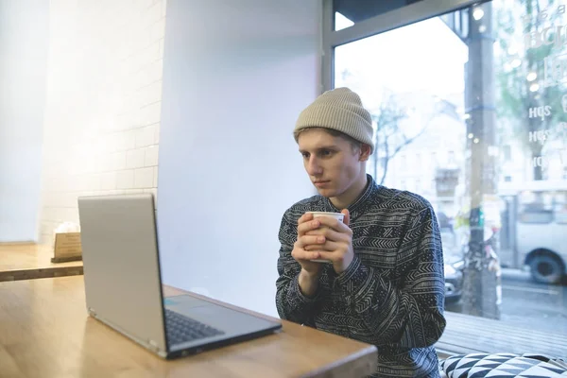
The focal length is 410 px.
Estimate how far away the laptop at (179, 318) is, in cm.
72.6
